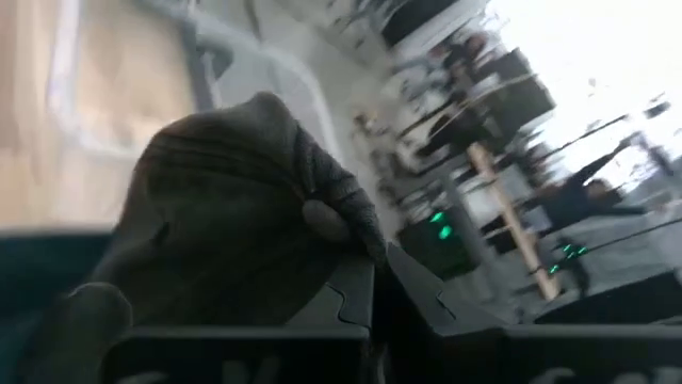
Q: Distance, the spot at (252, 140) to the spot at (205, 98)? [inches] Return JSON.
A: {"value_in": 18.3}
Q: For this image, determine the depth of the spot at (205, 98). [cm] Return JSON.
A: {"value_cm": 52.3}
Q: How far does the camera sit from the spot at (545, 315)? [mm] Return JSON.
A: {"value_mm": 2652}
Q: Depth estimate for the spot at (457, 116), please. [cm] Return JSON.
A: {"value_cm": 330.8}
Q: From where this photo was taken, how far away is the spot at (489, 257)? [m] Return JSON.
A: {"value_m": 2.657}
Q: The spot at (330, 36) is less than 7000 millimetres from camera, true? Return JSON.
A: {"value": true}
